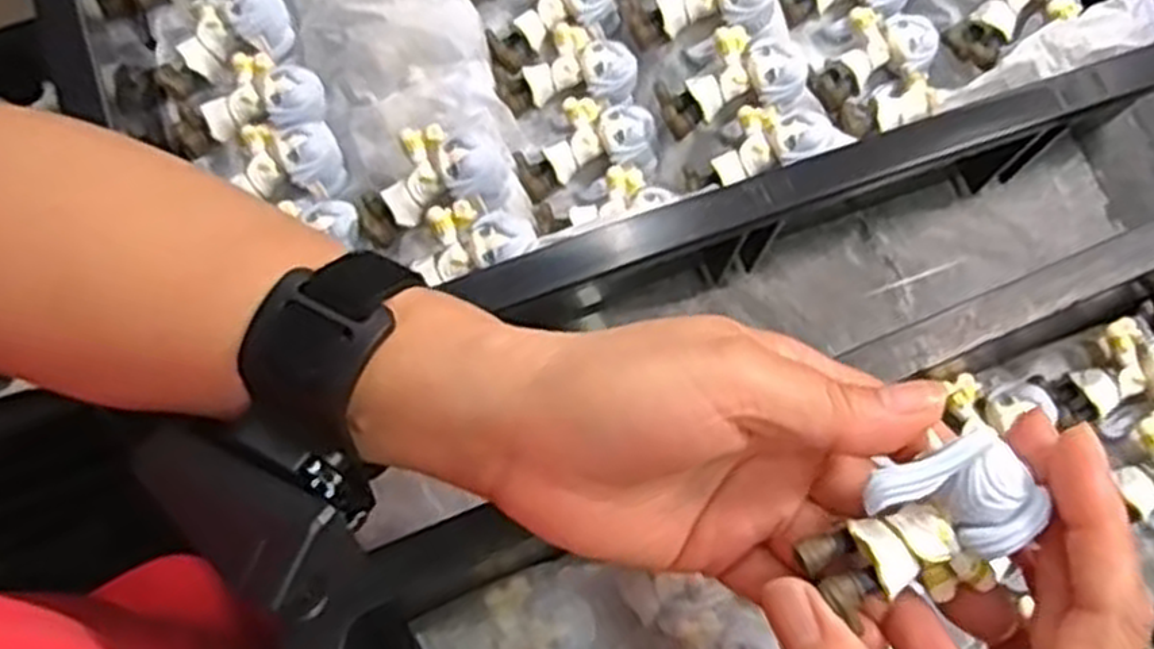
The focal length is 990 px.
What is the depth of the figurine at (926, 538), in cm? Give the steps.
Edge pixels: (814, 585), (1042, 486)
True span ≈ 6.2 cm
Apparent span = √((1042 − 814)² + (585 − 486)²) = 249 px
Distance from the camera = focal length × true span ÷ apparent span = 990 × 6.2 ÷ 249 = 24.7 cm
